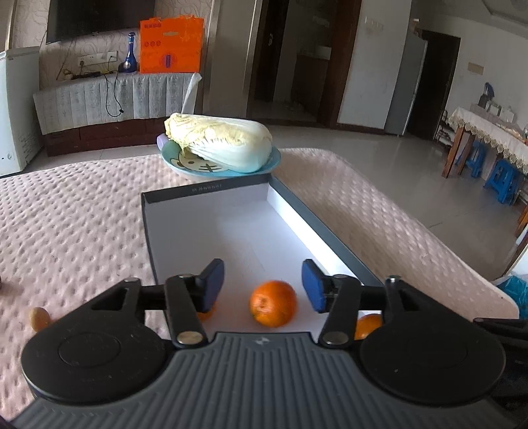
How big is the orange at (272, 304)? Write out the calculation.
Real size ~ 3.9 cm
Edge pixels: (249, 309), (297, 299)
Size in the image = sqrt((297 - 249)**2 + (309 - 299)**2) = 49 px
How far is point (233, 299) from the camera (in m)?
0.213
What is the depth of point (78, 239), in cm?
23.6
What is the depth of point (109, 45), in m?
1.318
